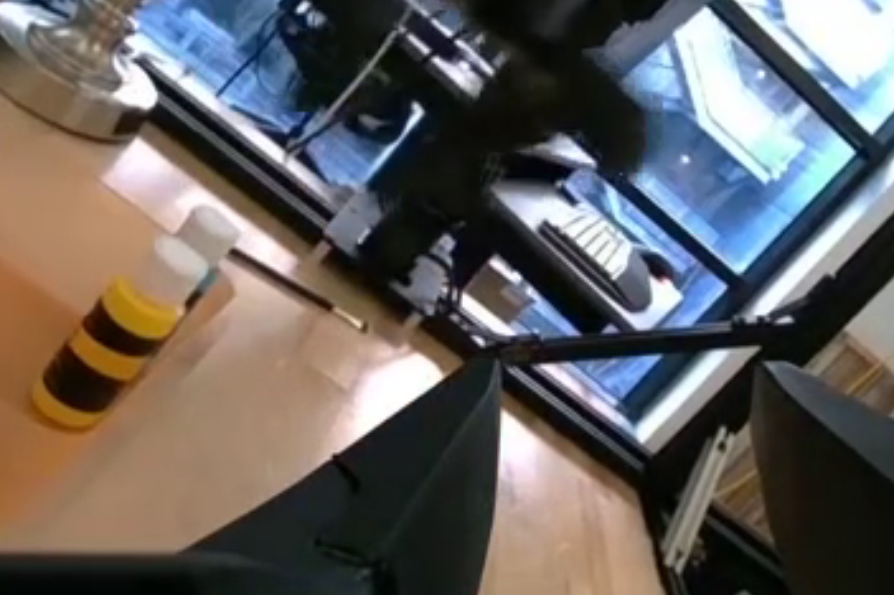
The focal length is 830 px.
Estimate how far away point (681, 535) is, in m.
0.781
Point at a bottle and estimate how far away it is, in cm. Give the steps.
Pixel: (138, 311)
Edge pixels: (54, 421), (187, 248)
Span in pixels = √((187 − 54)² + (421 − 248)²) = 218 px
Actual span ≈ 10.6 cm
Depth = focal length × actual span ÷ span in pixels = 830 × 10.6 ÷ 218 = 40.4 cm
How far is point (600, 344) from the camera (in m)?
0.818
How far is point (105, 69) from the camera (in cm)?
63.0
